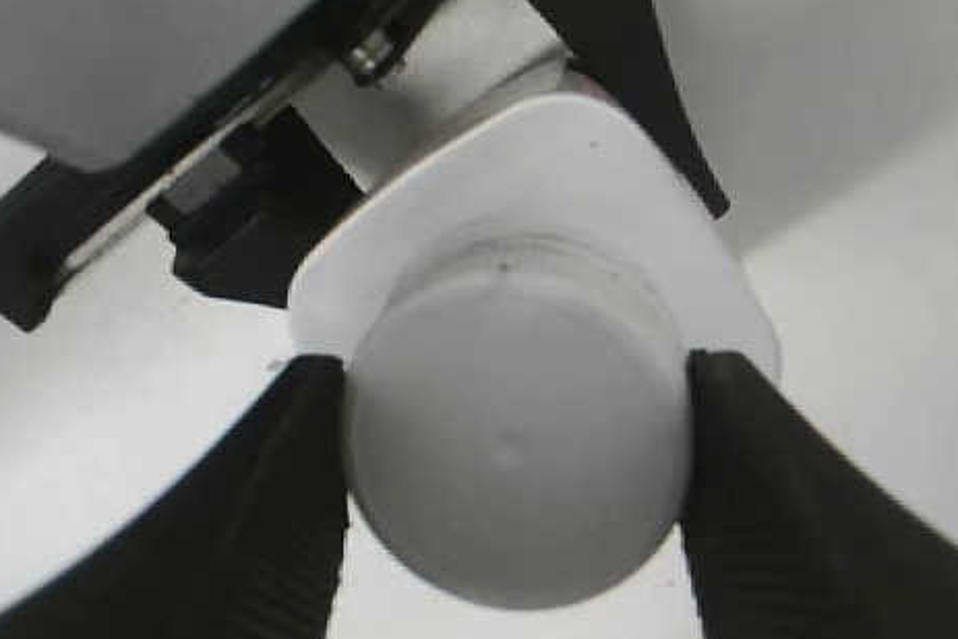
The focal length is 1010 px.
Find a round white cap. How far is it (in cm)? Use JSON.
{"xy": [514, 431], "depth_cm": 10.6}
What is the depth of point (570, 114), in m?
0.125
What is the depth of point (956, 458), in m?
0.226
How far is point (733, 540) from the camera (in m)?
0.098
